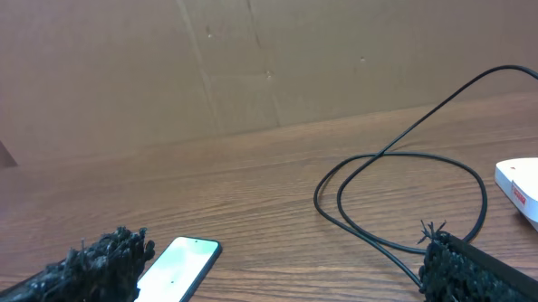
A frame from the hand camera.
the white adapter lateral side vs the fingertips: right
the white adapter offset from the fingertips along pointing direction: 6.0 inches
